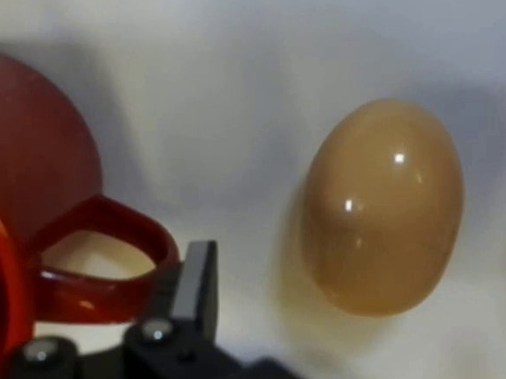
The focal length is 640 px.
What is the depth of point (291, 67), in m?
0.196
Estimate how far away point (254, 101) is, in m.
0.200
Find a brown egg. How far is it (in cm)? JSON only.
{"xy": [383, 187], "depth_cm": 16.7}
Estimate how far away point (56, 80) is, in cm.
19.9
